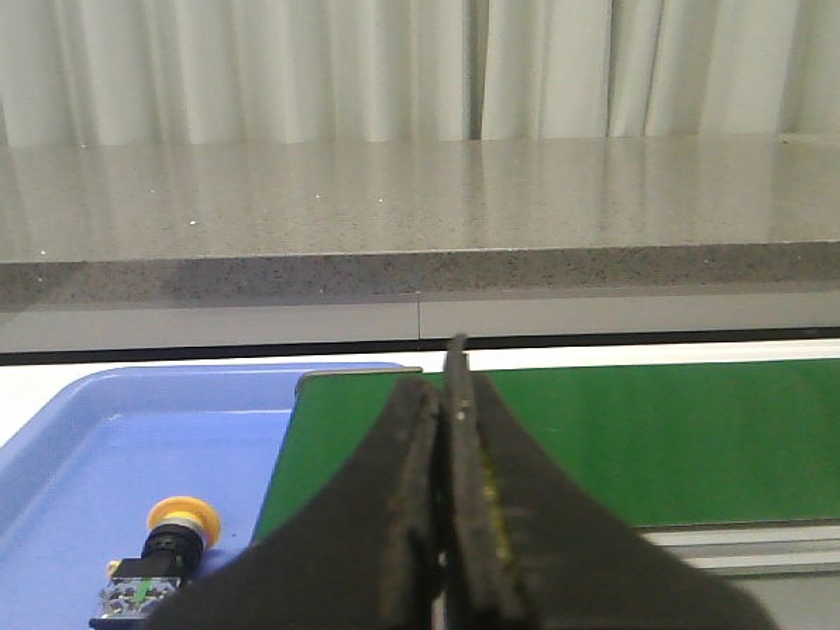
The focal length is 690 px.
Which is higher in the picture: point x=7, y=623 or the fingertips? In the picture, the fingertips appear higher than point x=7, y=623.
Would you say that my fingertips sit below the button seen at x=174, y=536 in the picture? No.
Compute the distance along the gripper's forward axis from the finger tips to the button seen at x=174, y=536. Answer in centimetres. To be level with the button seen at x=174, y=536, the gripper must still advance 18.7 cm.
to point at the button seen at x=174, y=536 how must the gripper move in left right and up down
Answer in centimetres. The sideways and vertical offset from the gripper's axis to the button seen at x=174, y=536 is 13.1 cm left and 18.0 cm down.
